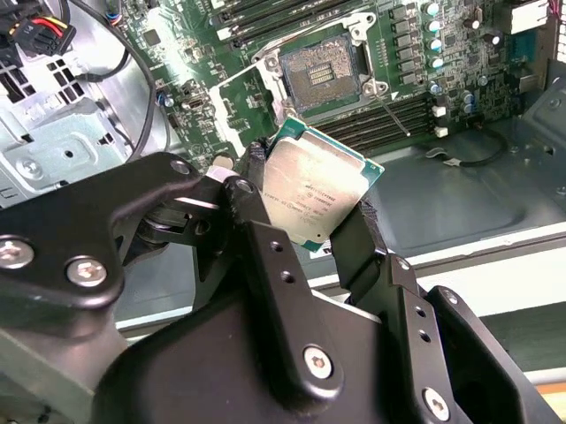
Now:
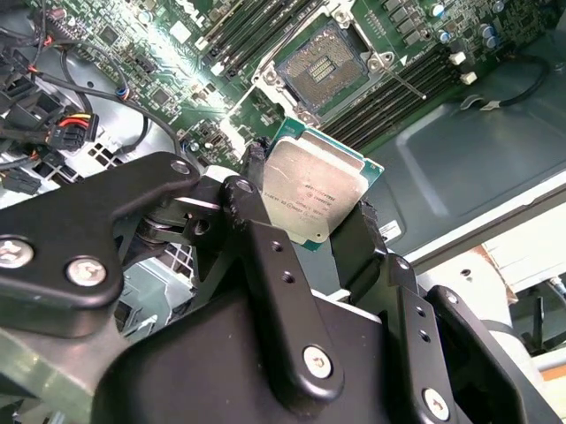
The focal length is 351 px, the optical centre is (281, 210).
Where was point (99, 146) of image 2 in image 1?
[61, 62]
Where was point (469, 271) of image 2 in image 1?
hidden
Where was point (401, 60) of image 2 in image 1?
[392, 94]
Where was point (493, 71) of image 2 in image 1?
[459, 133]
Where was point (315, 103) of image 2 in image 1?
[303, 104]
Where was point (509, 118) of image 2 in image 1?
[464, 178]
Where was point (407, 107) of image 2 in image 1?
[382, 138]
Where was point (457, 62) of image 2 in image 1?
[438, 114]
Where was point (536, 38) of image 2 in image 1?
[501, 119]
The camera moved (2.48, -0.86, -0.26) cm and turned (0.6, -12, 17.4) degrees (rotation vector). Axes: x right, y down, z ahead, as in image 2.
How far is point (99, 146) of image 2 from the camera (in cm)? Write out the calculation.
Same point in image 1: (61, 62)
Lens distortion: small
Corrected for the turn = (61, 62) rotated by (-0.6, 12, -17.4) degrees = (124, 136)
Parallax in x = 124 - 99 = 25 px
Pixels from centre = 124 - 281 = -157 px
Depth = (focal length · move right - pixels from centre · move ahead) / parallax = (351 · 2.48 - (-157) · (-0.26)) / 25 = (870.48 - 40.82) / 25 = 829.66 / 25 = 33.2 cm
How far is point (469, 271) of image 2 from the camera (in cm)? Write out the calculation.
Same point in image 1: hidden, so can't triangulate
Estimated depth ≈ 40.8 cm
